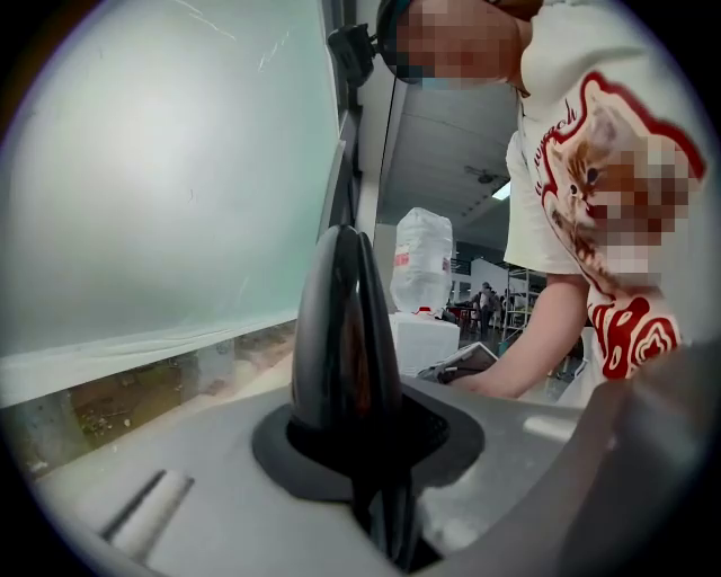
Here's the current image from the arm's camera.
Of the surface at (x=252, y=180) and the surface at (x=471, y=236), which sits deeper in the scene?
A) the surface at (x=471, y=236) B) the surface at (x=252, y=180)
A
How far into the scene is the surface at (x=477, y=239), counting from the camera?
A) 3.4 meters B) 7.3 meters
A
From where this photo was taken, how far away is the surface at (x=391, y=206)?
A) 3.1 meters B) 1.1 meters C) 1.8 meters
A
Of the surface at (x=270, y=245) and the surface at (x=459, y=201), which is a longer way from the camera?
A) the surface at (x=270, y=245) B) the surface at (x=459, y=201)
B
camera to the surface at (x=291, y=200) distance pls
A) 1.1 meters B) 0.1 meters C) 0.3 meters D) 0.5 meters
D
